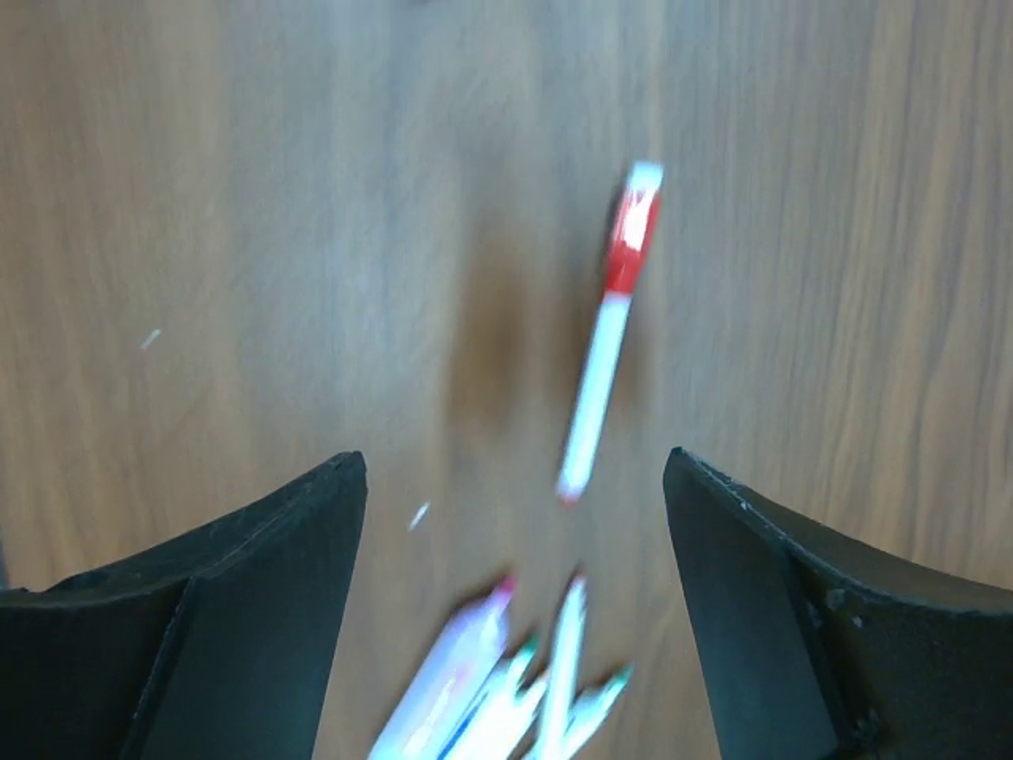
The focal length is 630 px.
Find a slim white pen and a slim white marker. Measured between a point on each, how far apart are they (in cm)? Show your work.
Slim white pen: pixel (567, 640), depth ≈ 24.2 cm
Slim white marker: pixel (641, 193), depth ≈ 19.6 cm
Difference across the image ≈ 16.0 cm
Depth difference = 24.2 − 19.6 = 4.6 cm
Straight-line distance = √(difference across the image² + depth difference²) = √(16.0² + 4.6²) = 16.6 cm
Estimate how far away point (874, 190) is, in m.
0.199
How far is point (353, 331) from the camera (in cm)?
21.1
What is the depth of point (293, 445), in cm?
22.2
